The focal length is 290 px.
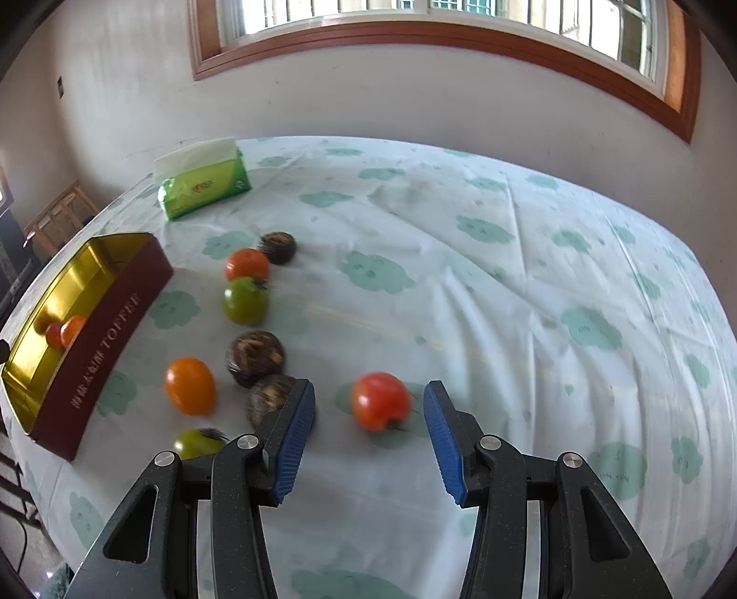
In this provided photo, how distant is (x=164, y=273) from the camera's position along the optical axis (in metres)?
0.243

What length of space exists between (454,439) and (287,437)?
0.167 ft

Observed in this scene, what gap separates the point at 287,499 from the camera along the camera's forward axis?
0.415 ft

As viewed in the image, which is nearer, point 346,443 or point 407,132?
point 346,443

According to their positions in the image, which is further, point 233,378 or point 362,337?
point 362,337

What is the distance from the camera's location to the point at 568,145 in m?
0.511

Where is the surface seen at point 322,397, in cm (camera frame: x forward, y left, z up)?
(17.0, 2.8, -6.0)

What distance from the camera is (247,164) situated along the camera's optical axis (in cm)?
44.7

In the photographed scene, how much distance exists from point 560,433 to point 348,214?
28.0 centimetres

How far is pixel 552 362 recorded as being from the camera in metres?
0.177

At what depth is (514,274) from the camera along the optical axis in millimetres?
240

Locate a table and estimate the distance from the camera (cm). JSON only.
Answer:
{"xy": [460, 256], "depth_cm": 24.2}

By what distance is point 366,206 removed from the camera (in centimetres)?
31.5

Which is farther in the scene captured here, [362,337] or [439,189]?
[439,189]

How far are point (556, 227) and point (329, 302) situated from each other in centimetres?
29.2

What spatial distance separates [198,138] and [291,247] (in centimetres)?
103.8

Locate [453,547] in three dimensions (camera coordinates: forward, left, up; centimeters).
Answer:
(10.5, -4.5, -12.8)

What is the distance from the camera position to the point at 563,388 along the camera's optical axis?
0.533ft

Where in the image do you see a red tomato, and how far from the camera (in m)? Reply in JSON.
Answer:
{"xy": [380, 400], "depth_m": 0.141}
